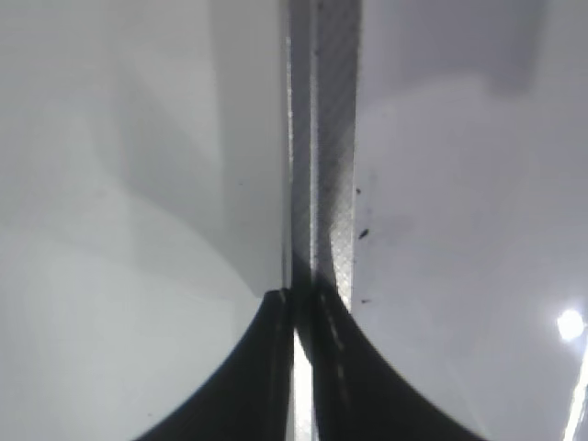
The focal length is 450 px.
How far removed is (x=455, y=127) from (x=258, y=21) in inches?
2.08

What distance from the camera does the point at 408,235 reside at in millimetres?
120

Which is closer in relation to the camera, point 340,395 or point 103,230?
point 340,395

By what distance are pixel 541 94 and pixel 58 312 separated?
13.7 centimetres

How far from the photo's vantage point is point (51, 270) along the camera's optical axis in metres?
0.120

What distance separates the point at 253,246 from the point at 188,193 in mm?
22

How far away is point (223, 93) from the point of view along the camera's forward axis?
10.6cm

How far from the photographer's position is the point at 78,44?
0.100 metres

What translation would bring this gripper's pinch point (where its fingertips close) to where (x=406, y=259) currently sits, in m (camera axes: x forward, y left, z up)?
(0.003, -0.028, 0.021)

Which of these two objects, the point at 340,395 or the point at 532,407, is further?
the point at 532,407

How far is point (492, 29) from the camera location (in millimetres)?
103

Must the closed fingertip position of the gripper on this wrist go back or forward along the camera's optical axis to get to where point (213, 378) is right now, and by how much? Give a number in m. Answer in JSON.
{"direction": "back", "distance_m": 0.042}

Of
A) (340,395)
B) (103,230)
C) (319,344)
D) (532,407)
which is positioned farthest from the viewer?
(532,407)

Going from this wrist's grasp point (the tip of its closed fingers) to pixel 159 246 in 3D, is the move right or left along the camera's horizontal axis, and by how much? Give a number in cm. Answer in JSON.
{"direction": "left", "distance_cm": 3.8}

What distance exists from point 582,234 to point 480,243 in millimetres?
28

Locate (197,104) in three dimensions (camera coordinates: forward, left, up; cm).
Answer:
(10.6, 2.2, 2.4)

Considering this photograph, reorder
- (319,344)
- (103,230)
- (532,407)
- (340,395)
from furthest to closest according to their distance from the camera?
(532,407)
(103,230)
(319,344)
(340,395)

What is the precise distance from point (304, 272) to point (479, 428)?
8.3cm

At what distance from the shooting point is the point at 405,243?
0.397 ft

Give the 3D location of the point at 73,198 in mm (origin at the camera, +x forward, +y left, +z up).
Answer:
(113, 55, 2)

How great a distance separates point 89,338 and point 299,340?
5.9cm

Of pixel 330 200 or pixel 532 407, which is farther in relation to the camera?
pixel 532 407

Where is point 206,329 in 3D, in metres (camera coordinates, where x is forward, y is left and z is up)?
(0.129, 0.025, -0.035)

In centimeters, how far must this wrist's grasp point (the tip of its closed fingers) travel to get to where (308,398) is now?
2.9

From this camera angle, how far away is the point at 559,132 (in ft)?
0.372

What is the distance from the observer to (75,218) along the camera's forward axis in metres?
0.115

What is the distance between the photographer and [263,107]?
108 millimetres
